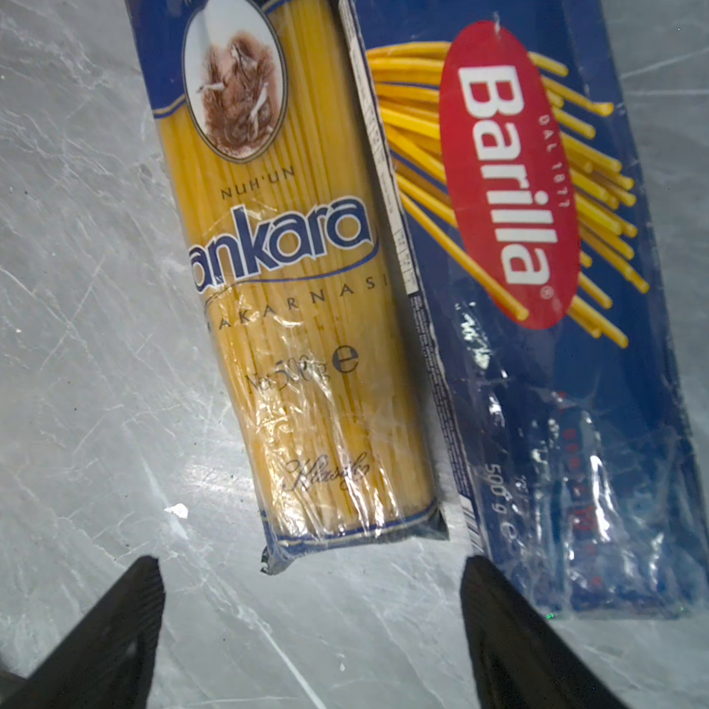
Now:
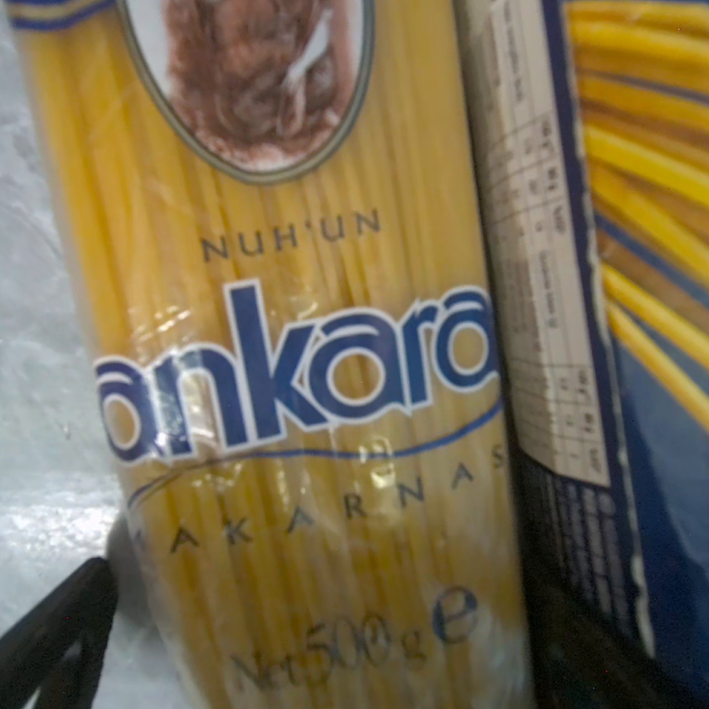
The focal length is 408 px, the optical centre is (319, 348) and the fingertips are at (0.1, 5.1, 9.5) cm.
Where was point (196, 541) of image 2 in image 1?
[228, 323]
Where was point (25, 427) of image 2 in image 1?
[170, 302]
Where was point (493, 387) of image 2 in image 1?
[365, 246]
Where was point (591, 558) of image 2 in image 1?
[422, 335]
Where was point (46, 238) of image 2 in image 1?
[173, 209]
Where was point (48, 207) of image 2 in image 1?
[172, 192]
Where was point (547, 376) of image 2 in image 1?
[395, 239]
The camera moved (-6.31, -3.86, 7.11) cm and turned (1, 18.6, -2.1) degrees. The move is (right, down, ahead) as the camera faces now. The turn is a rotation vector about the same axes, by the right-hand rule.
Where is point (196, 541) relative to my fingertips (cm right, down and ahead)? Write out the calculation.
Same point in image 1: (228, 323)
Lens distortion: small, but non-square pixels can throw off triangulation
Depth by eye ≈ 6.8 cm
Right of the camera ≈ -2.1 cm
Down from the camera ≈ 3.0 cm
From the fingertips = (right, down, depth) - fingertips = (-2.1, 3.0, 6.8) - (0.1, 5.1, 9.5) = (-2.2, -2.1, -2.7) cm
Between the fingers? no
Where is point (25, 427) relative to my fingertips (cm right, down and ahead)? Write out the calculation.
Same point in image 1: (170, 302)
Lens distortion: small, but non-square pixels can throw off triangulation
Depth by eye ≈ 9.6 cm
Right of the camera ≈ -6.9 cm
Down from the camera ≈ 1.7 cm
From the fingertips = (right, down, depth) - fingertips = (-6.9, 1.7, 9.6) - (0.1, 5.1, 9.5) = (-7.0, -3.4, 0.1) cm
Between the fingers? no
